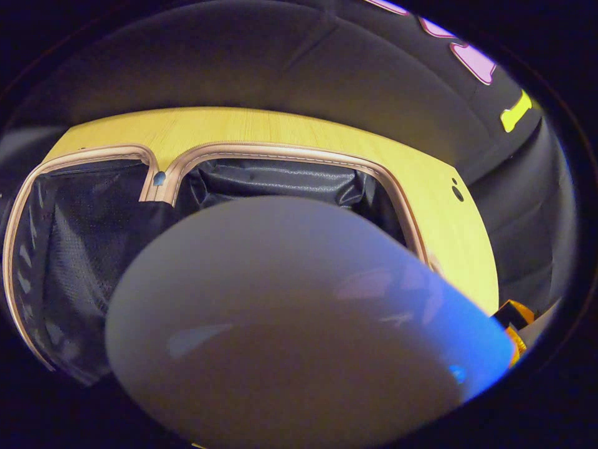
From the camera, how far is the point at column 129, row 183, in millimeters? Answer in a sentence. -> I'd say 125 mm.
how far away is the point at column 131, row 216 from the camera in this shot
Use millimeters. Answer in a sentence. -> The camera is 114 mm from the point at column 131, row 216.
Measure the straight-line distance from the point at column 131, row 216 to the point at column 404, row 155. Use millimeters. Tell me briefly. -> Just about 505 mm.
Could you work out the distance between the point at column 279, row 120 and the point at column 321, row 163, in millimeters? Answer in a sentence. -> It's about 184 mm.
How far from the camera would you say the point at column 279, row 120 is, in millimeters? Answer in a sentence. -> It's 312 mm away.
